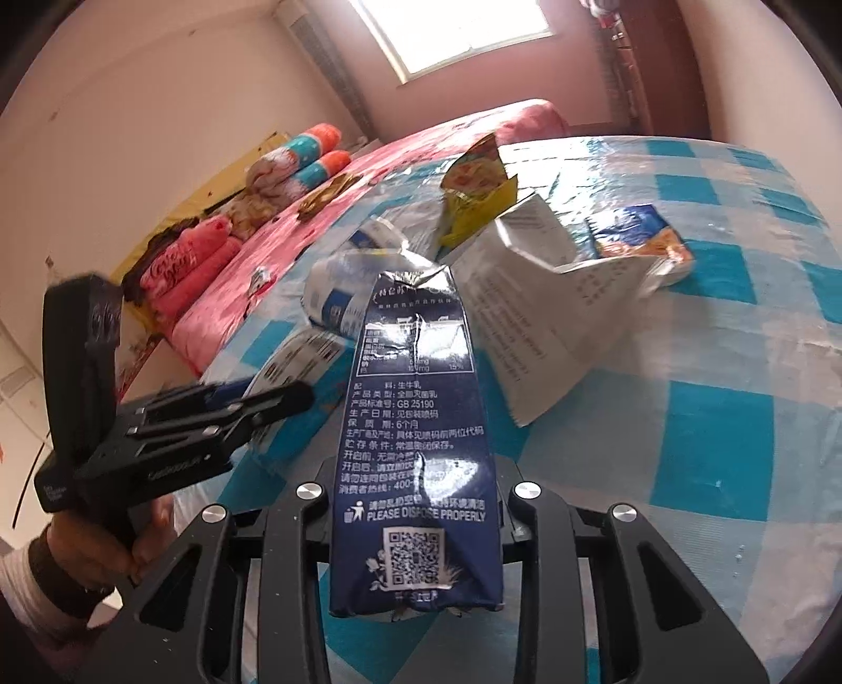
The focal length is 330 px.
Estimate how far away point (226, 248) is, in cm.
157.6
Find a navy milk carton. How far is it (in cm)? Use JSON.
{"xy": [415, 421], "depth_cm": 9.2}
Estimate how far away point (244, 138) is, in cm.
196.1
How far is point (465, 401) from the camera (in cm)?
9.6
